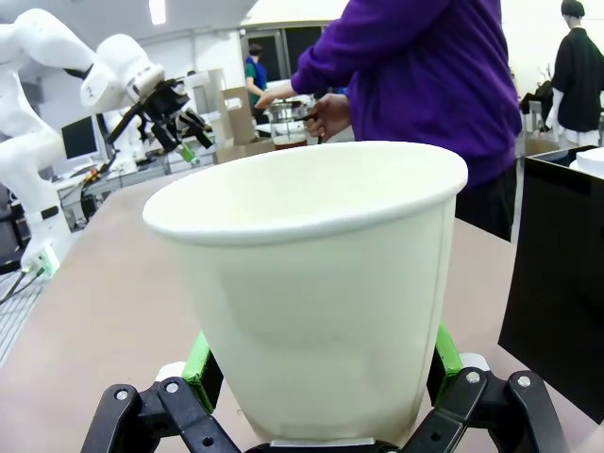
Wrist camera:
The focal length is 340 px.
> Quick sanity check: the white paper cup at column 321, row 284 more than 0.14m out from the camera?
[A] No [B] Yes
A
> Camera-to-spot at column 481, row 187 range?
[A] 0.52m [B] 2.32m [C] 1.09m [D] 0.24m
A
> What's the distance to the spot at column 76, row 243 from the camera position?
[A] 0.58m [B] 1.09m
A
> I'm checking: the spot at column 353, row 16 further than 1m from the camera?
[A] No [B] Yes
A
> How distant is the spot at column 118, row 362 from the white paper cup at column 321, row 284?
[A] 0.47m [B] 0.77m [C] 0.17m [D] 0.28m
D
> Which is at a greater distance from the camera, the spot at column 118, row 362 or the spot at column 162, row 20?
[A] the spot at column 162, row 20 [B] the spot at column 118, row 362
A
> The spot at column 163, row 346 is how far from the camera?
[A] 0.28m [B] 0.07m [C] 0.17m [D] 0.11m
A
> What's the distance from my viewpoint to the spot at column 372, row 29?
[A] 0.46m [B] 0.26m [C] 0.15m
A
